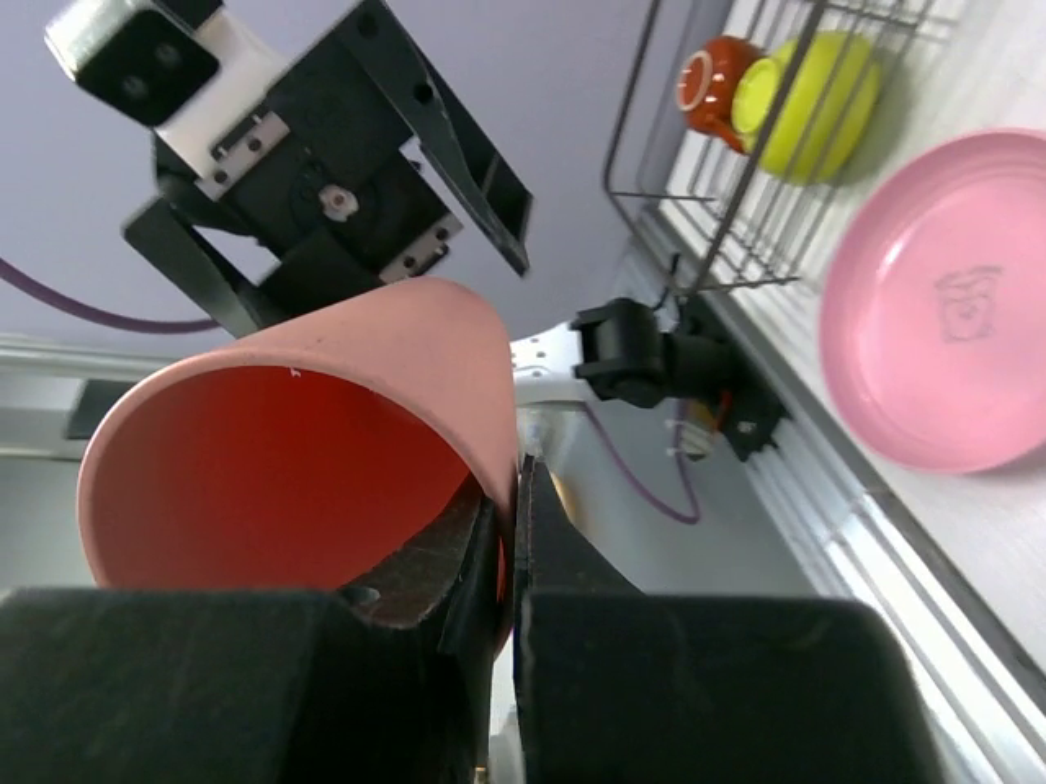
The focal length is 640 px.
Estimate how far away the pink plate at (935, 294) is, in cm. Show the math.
Physical span ~ 19.6 cm
Opposite edges: (933, 151), (933, 469)
Span in the image = 469 - 151 = 318 px
Distance from the camera = focal length * physical span / span in the image = 640 * 19.6 / 318 = 39.4 cm
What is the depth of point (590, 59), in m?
0.71
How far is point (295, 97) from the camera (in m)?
0.25
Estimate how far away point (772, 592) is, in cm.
53.2
